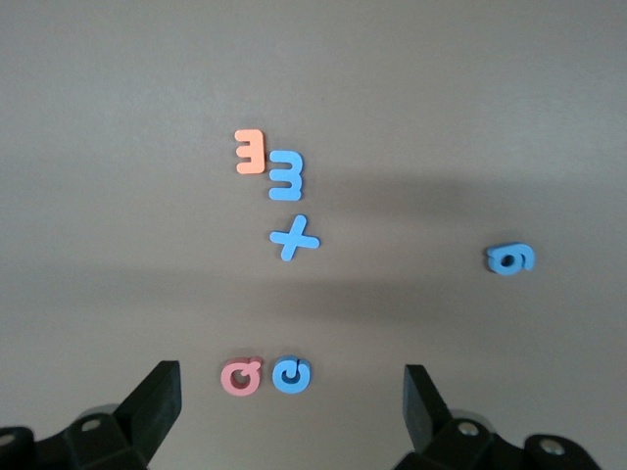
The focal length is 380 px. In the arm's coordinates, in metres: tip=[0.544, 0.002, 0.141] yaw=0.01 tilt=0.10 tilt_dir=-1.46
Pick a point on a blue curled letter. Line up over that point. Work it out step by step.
Blue curled letter: pixel (292, 371)
Where the gripper would land: (302, 280)
Error right in the picture ≈ -0.010 m
Error up in the picture ≈ -0.079 m
Picture right, in the arm's axes = (cos(yaw), sin(yaw)) = (cos(0.01), sin(0.01)) = (1.000, 0.010)
Picture up, in the arm's axes = (-sin(yaw), cos(yaw)) = (-0.010, 1.000)
Move = error right × picture right + error up × picture up = -0.010 × (1.000, 0.010) + (-0.079) × (-0.010, 1.000) = (-0.009, -0.079) m
Goal = tip + move = (0.544, 0.002) + (-0.009, -0.079) = (0.535, -0.077) m
Distance to move = √((-0.009)² + (-0.079)²) = 0.080 m
Lined up to begin with (within 0.02 m)? 0.080 ≥ 0.02, so no
